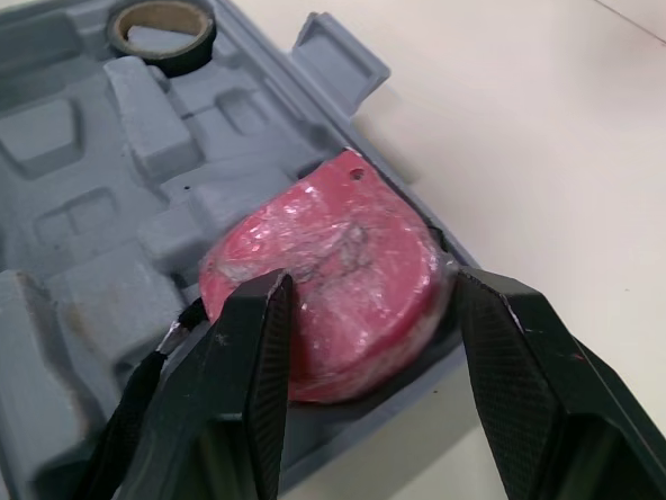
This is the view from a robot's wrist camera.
- depth of pixel x=345, y=195 (centimetres): 12
- distance from camera to the red tape measure at x=332, y=269 (centimetres): 10
- pixel x=78, y=91 camera range (centimetres): 17
- pixel x=253, y=68 depth from viewpoint (centimetres): 17
- lens-to-pixel x=447, y=347 distance (centimetres): 11
- measured depth of pixel x=260, y=91 (centimetres): 17
